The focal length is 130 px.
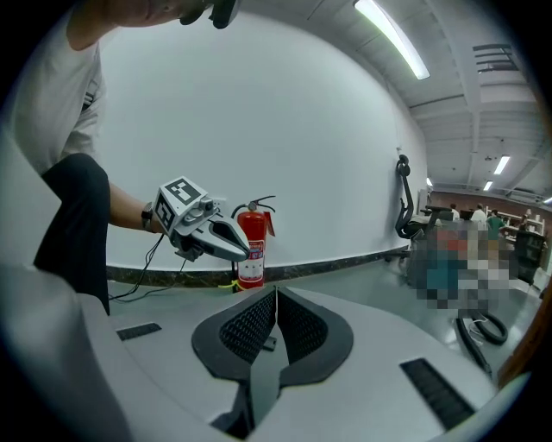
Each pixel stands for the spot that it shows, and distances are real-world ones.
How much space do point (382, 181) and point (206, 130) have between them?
145.5cm

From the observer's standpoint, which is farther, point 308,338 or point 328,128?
point 328,128

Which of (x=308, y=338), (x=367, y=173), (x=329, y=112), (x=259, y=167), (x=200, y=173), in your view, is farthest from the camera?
(x=367, y=173)

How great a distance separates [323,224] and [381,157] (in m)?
0.973

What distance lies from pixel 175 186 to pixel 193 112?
22.56 inches

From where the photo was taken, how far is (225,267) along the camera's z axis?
2.106ft

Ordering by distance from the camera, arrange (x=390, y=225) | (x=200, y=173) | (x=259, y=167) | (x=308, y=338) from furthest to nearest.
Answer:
1. (x=390, y=225)
2. (x=259, y=167)
3. (x=200, y=173)
4. (x=308, y=338)

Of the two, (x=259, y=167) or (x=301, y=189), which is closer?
(x=259, y=167)

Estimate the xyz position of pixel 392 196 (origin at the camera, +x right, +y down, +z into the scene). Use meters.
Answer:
(1.253, -0.284, 1.130)

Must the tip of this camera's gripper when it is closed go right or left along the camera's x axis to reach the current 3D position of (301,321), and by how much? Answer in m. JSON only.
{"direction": "right", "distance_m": 0.024}

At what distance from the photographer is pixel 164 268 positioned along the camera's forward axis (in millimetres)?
518

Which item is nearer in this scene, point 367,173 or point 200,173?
point 200,173

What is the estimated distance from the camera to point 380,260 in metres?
1.195

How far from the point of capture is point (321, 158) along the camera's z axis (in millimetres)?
741

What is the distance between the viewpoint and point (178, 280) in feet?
1.789

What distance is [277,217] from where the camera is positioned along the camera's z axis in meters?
0.700

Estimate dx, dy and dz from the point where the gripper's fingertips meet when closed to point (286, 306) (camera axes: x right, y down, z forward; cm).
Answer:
(1.5, 1.2, -1.6)

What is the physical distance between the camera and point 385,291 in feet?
2.182

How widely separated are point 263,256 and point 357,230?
82.5cm

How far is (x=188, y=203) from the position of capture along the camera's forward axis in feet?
0.678

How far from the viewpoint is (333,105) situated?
2.343 feet

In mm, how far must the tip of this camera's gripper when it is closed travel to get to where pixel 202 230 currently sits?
176

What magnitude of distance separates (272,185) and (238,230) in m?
0.445

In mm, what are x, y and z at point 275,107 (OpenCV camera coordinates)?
(-6, -643, 589)

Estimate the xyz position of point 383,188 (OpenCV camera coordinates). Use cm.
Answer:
(104.3, -33.1, 104.4)

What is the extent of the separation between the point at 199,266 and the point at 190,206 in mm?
516

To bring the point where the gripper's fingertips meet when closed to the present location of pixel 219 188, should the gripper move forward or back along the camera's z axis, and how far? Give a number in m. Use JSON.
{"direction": "forward", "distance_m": 0.465}
